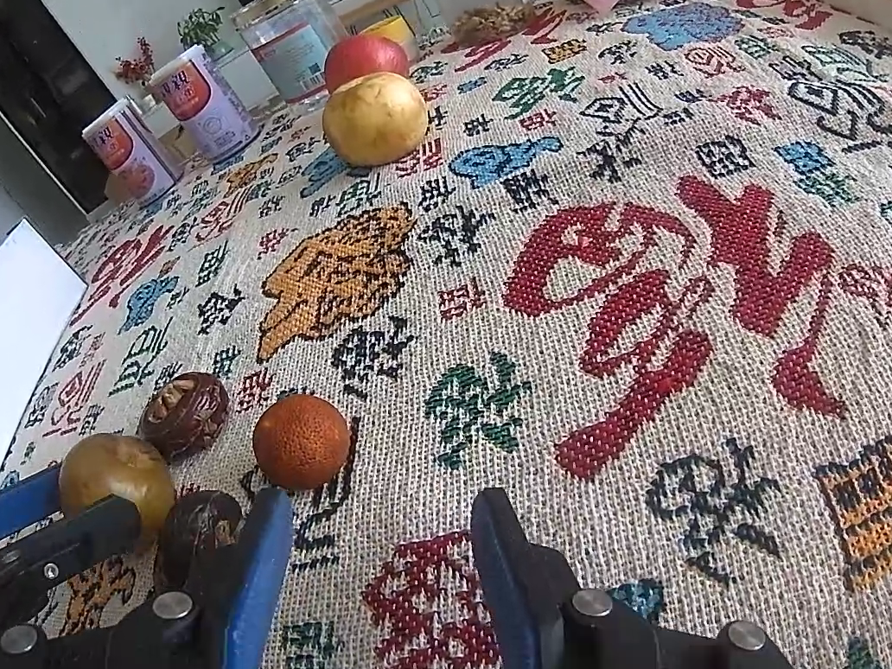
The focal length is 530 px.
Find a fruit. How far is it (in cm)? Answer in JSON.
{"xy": [372, 117], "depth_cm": 28.1}
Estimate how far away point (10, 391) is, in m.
0.356
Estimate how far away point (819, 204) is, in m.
0.141
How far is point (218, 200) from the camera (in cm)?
43.1
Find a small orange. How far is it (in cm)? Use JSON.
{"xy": [300, 433], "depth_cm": 16.3}
